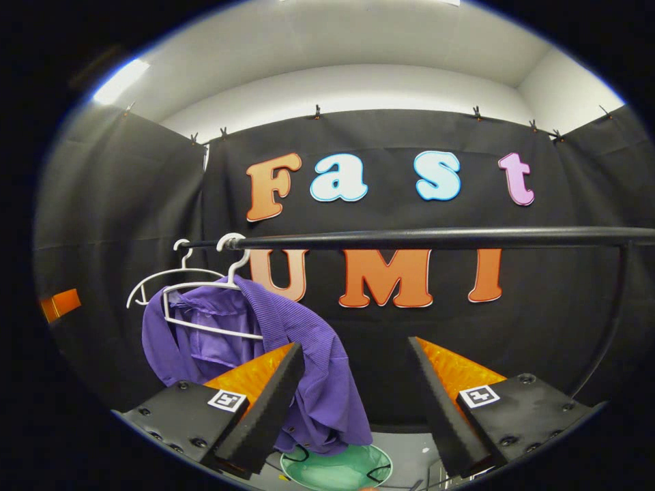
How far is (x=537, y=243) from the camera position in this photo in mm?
103

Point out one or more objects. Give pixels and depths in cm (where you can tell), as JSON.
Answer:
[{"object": "shirt", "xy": [323, 381], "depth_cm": 32.3}, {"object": "empty hanger", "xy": [183, 269]}, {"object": "green hamper", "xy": [336, 471]}]

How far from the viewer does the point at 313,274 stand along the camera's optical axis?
908 mm

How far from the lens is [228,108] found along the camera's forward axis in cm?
117.0

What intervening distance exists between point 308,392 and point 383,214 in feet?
2.425

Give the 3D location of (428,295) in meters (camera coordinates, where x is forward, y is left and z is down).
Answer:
(0.774, -0.393, 0.225)

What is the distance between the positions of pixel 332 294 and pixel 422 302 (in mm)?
371

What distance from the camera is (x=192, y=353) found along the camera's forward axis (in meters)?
0.352

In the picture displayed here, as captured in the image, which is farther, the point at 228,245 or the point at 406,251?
the point at 406,251

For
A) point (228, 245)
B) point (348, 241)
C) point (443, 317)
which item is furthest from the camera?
point (443, 317)

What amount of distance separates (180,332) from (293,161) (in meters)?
0.899

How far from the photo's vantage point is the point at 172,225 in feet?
2.962

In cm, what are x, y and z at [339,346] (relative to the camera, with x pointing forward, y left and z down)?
(36.5, -1.8, 21.2)

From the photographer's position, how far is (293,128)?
97.9cm

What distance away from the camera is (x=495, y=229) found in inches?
4.96

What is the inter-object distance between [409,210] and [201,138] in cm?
143.7

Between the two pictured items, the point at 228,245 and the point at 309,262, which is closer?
the point at 228,245

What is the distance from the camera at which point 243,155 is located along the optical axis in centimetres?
103.6
